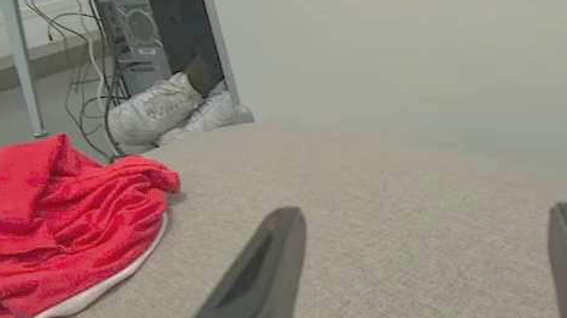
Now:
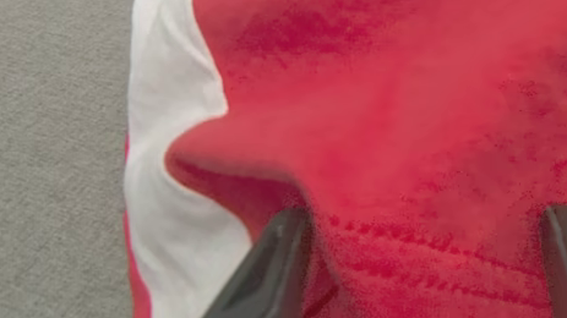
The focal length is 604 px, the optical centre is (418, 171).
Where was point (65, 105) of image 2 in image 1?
out of view
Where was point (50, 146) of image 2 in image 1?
out of view
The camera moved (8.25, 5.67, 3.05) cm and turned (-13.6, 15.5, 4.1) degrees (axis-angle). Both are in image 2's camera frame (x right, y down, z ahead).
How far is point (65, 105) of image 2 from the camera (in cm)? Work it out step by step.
Same point in image 1: out of view, so can't triangulate
Depth by eye ≈ 21.5 cm
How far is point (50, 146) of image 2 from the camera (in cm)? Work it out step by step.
Same point in image 1: out of view, so can't triangulate
Depth by eye ≈ 19.8 cm
